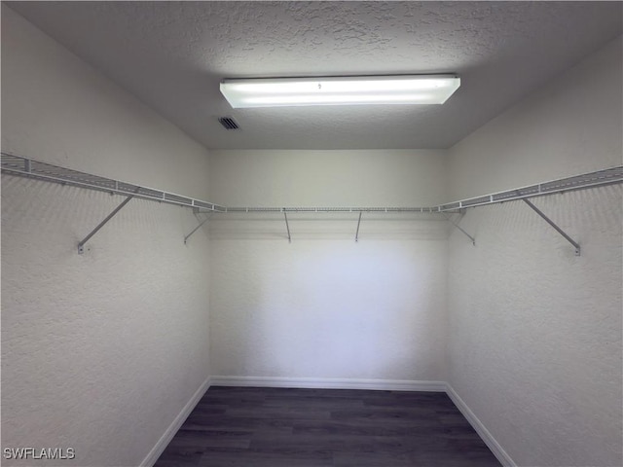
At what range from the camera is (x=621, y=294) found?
1040 mm

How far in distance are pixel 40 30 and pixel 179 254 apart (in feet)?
4.58

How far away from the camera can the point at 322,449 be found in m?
1.82

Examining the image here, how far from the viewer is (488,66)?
124 cm

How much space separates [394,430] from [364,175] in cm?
221

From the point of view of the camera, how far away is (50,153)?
1.07 m

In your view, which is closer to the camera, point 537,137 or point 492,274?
point 537,137

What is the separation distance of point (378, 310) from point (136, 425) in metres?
2.02

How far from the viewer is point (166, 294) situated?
1829 millimetres

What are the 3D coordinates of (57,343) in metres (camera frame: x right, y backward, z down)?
(-1.10, -1.08, 0.48)

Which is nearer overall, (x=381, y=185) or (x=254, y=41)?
(x=254, y=41)

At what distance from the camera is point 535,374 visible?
1429 millimetres

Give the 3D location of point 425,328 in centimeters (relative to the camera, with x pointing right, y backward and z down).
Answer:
(113, -247, 94)

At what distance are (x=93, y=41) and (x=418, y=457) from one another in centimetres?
302

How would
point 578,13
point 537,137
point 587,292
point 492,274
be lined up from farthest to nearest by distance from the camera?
point 492,274 → point 537,137 → point 587,292 → point 578,13

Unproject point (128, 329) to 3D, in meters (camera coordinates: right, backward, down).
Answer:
(-1.07, -1.47, 0.56)

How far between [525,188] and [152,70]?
1.89m

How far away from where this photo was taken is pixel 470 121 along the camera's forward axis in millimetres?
1846

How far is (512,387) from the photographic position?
1597 mm

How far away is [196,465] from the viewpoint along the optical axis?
67.1 inches

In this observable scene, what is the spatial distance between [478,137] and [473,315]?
1.42m

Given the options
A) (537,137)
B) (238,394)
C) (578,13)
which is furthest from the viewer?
(238,394)

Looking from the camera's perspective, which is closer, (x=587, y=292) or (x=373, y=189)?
(x=587, y=292)
